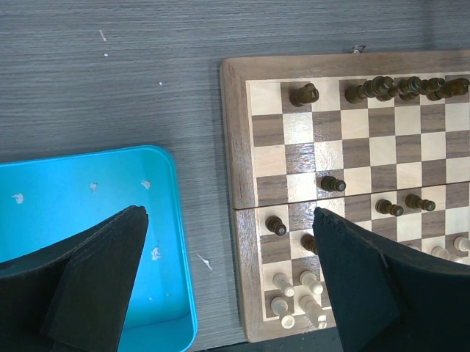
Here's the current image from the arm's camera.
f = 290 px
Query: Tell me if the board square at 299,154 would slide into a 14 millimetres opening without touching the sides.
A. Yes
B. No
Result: B
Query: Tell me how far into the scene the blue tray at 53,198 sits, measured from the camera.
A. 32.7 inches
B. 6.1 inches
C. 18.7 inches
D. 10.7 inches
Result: D
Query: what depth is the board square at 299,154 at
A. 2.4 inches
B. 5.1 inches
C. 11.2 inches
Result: C
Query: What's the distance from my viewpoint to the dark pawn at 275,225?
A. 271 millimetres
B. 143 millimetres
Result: A
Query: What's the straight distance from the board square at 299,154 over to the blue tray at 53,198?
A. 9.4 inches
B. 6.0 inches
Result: A
